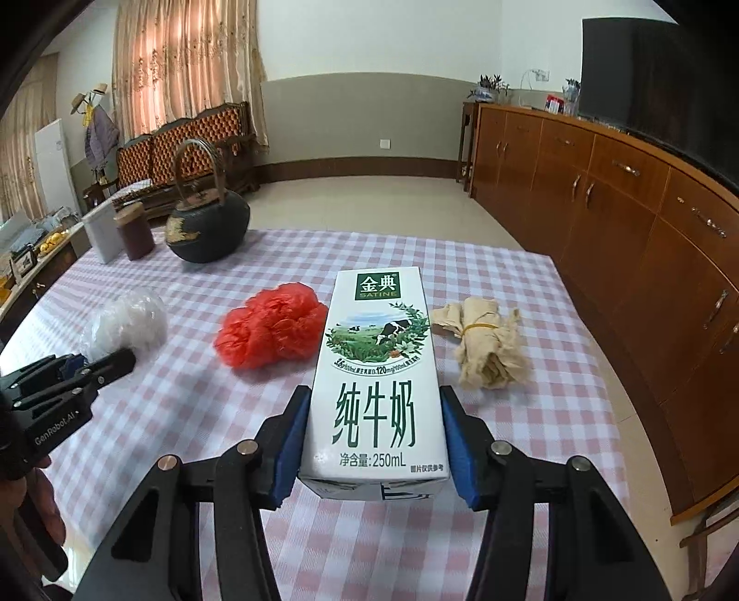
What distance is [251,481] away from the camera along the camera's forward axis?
0.204ft

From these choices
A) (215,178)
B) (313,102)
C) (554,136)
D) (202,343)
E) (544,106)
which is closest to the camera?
(202,343)

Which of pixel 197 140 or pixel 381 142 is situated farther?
pixel 381 142

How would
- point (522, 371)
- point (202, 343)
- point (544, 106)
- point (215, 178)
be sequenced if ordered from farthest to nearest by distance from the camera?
point (544, 106) → point (215, 178) → point (202, 343) → point (522, 371)

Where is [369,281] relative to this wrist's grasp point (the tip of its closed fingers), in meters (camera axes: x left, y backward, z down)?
(0.003, -0.033, -0.058)

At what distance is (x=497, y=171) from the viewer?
147.3 centimetres

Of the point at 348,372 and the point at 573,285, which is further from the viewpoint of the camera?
the point at 573,285

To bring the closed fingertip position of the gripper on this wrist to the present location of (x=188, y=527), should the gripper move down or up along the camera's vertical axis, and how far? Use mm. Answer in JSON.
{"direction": "down", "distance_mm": 18}

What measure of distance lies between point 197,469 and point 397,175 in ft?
8.582

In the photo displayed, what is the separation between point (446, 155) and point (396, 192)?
737 mm

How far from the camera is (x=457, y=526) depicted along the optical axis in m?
0.137

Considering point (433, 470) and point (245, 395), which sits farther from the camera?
point (245, 395)

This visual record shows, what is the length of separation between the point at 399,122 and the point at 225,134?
145.8 centimetres

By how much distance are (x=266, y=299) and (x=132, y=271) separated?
390 millimetres

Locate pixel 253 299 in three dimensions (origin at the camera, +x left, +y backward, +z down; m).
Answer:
(0.106, -0.237, -0.017)

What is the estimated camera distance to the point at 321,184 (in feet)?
7.076

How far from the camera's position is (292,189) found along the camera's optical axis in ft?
6.870

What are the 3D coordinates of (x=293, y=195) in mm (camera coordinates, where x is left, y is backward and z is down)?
(611, -1961, -936)

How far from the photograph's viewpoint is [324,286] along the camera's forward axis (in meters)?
0.323

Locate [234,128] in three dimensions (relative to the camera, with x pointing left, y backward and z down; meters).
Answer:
(1.131, -1.723, -1.546)

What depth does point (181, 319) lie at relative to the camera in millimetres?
284

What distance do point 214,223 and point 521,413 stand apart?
421 mm

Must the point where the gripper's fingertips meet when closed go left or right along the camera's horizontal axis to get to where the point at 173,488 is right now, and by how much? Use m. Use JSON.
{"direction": "left", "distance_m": 0.053}

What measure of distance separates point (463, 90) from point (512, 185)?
1.218 metres

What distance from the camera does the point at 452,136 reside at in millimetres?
2031

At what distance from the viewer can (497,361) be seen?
0.606 feet

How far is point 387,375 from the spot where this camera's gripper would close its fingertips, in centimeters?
2.2
